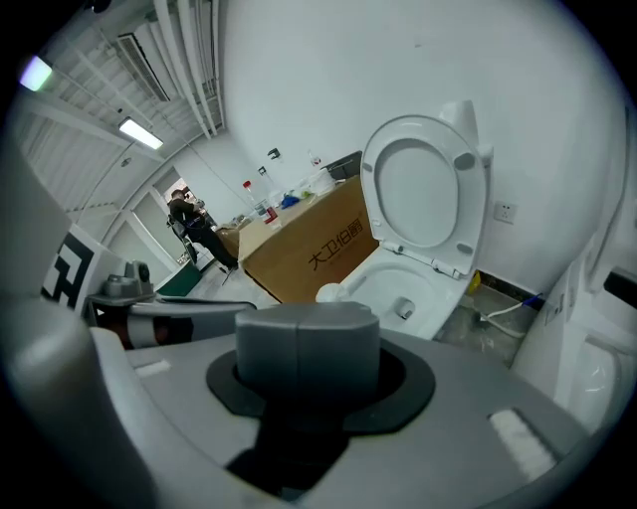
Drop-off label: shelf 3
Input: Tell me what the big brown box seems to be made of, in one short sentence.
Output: It seems to be made of cardboard.
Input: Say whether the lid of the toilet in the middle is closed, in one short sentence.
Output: No, the toilet's lid is raised.
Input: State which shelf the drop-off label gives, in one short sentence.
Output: The drop-off label gives shelf 3.
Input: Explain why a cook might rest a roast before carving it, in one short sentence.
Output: Resting helps the meat hold on to its juices when it is cut.
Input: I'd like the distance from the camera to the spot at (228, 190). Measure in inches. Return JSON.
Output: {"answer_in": 122.7}
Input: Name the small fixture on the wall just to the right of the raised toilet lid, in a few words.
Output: A wall power outlet.
